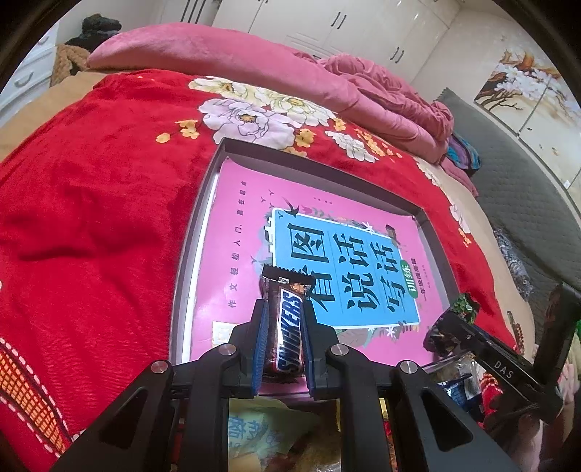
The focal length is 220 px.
For the grey tray at 320,167 versus the blue panel at 341,268, the deeper object is the grey tray.
Measured point to point, the blue panel at 341,268 and the grey tray at 320,167 are twelve centimetres apart.
Weighing the spot at pixel 312,222 against the spot at pixel 167,230 for camera distance, the nearer is the spot at pixel 167,230.
When the spot at pixel 394,191 and the spot at pixel 136,275 are compared by camera distance, the farther is the spot at pixel 394,191.
Of the spot at pixel 107,151 and the spot at pixel 101,256, the camera is farther from the spot at pixel 107,151.
The picture puts the spot at pixel 296,413 at a depth of ten centimetres.
